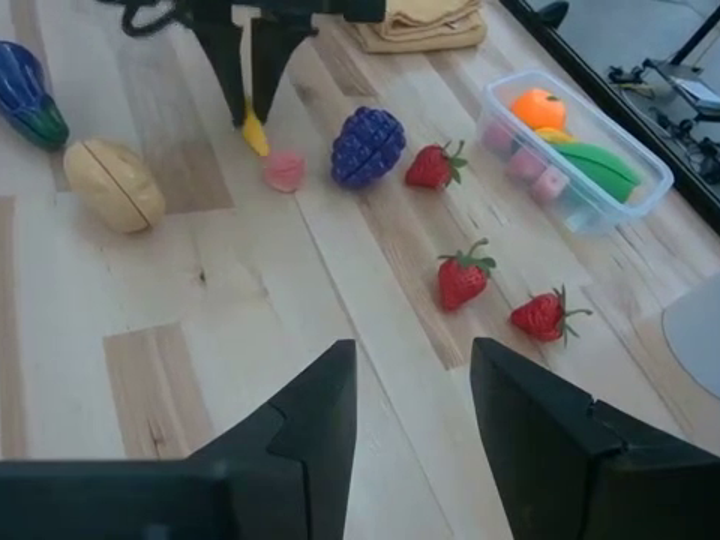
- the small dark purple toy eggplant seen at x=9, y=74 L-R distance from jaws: left 8.8 inches
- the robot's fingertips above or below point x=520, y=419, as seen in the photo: above
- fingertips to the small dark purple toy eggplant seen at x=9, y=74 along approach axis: 8.3 inches
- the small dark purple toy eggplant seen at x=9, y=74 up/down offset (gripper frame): up 2.6 inches
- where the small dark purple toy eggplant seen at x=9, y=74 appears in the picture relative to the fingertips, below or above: above
